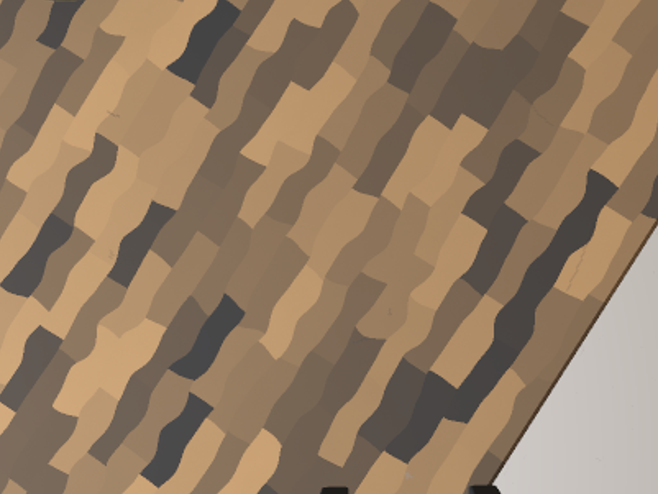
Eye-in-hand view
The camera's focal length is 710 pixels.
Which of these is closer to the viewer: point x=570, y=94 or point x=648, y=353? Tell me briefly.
Looks like point x=570, y=94.

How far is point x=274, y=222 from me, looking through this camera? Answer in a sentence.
It's about 28.0 centimetres away.

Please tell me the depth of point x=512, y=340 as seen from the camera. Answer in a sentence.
It's 26.8 centimetres away.

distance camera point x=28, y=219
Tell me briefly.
29.2 centimetres.

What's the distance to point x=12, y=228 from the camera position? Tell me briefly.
29.3 centimetres from the camera.

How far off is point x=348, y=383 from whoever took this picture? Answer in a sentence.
It's roughly 27.5 centimetres from the lens.

